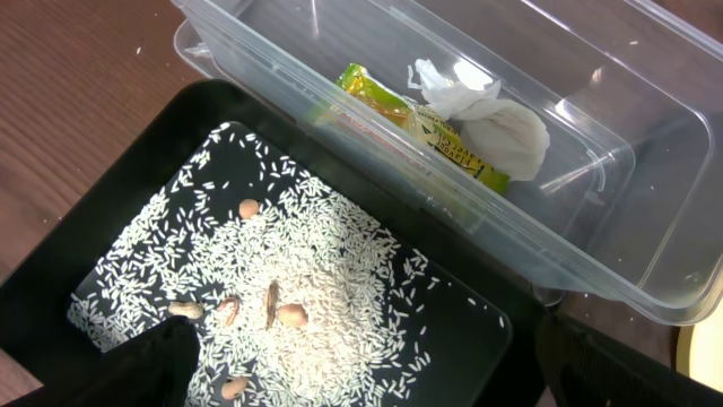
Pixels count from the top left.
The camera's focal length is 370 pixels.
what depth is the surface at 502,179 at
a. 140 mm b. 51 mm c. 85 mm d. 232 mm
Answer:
d. 232 mm
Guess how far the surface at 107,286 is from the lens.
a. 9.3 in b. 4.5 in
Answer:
a. 9.3 in
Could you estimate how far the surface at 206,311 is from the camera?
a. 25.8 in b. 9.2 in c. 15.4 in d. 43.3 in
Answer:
b. 9.2 in
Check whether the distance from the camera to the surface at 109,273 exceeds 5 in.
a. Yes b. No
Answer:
a. Yes
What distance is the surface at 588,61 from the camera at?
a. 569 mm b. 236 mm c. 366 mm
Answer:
b. 236 mm
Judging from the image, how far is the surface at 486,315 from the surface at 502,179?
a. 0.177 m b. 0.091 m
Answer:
b. 0.091 m
